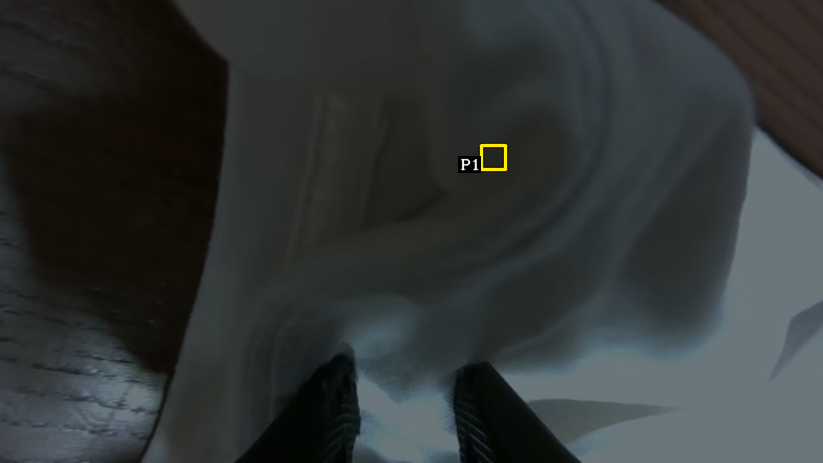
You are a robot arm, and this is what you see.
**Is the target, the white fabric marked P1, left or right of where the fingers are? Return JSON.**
{"answer": "right"}

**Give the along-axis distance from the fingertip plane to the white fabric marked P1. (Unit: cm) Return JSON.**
{"answer_cm": 0.8}

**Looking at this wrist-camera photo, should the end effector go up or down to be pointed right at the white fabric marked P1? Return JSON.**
{"answer": "up"}

